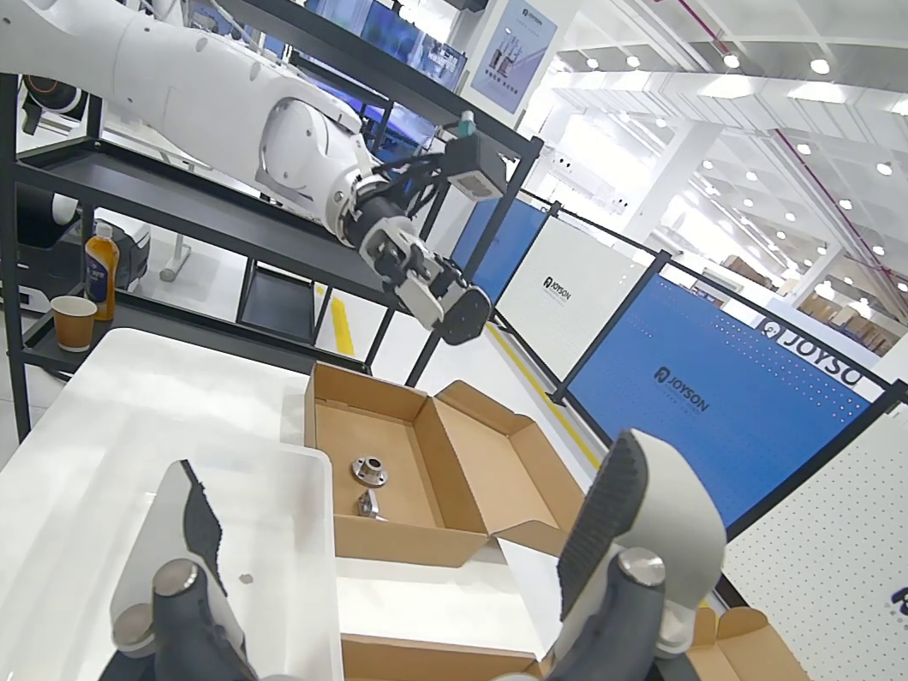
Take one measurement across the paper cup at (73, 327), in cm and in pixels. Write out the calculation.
Actual span ≈ 9.9 cm
Edges: (73, 296), (73, 351)
Apparent span = 351 - 296 = 55 px
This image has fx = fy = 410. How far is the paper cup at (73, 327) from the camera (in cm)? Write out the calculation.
Distance = focal length * actual span / apparent span = 410 * 9.9 / 55 = 73.8 cm
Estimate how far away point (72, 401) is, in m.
0.430
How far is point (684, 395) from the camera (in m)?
2.073
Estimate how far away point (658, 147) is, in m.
4.788
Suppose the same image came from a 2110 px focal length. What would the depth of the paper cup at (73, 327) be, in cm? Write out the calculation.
Distance = focal length * actual span / apparent span = 2110 * 9.9 / 55 = 379.8 cm
